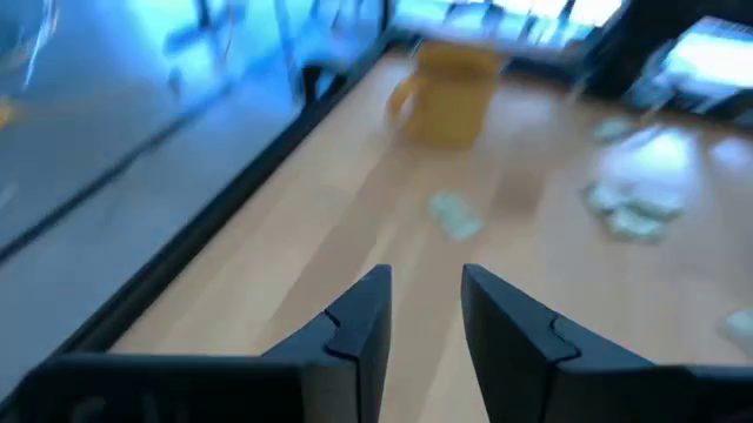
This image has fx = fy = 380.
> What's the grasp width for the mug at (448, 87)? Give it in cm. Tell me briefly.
Maybe 10.3 centimetres.
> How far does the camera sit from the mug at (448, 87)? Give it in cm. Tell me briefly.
The depth is 42.0 centimetres.
